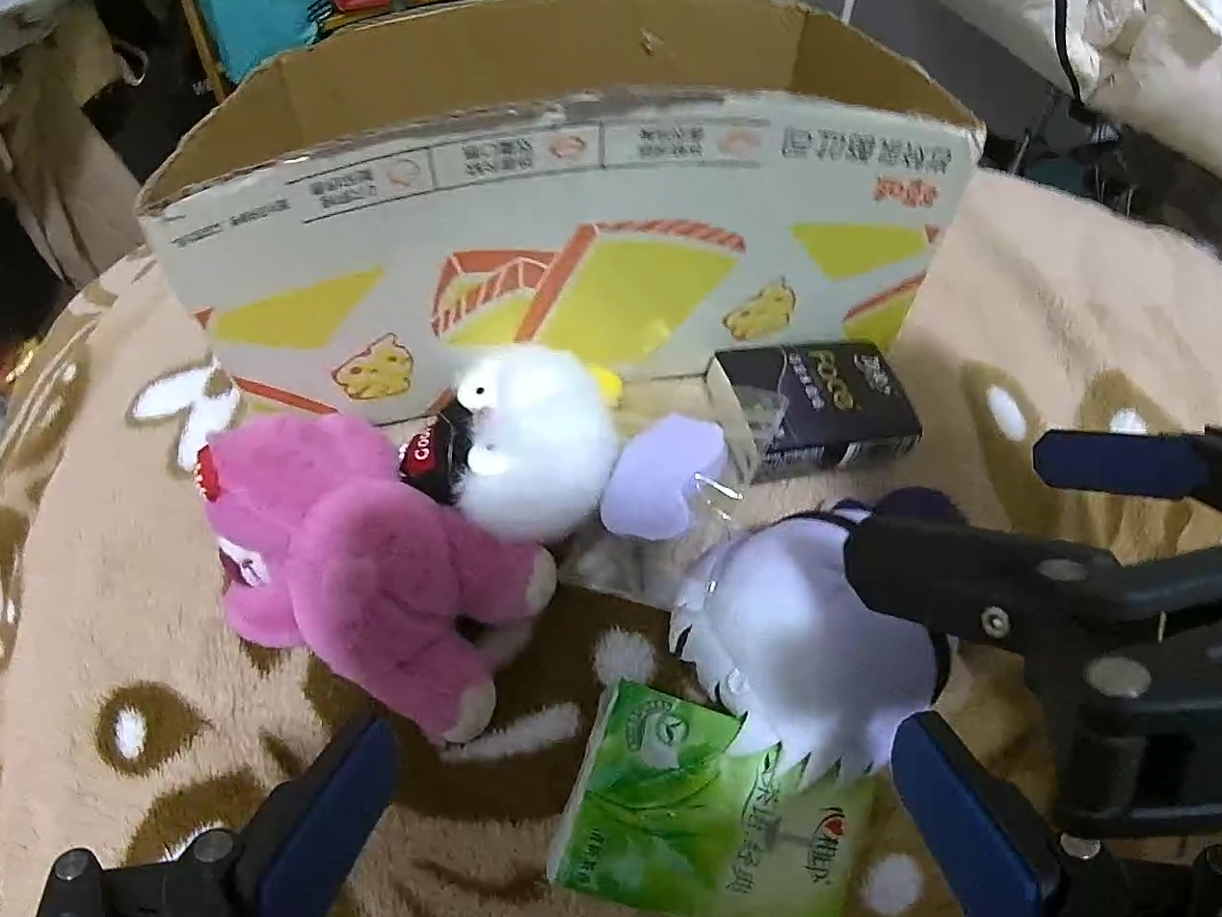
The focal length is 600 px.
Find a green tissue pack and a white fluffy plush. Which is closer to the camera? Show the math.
Green tissue pack: at (683, 828), depth ≈ 12.6 cm
White fluffy plush: at (544, 437), depth ≈ 15.5 cm
Comparison: 12.6 < 15.5
Closer to the camera: green tissue pack
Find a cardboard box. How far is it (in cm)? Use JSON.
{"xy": [641, 180], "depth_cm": 13.2}
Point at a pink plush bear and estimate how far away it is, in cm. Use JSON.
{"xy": [346, 563], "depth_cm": 13.5}
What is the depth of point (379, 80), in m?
0.180
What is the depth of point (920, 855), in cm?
15.4
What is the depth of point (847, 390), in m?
0.188
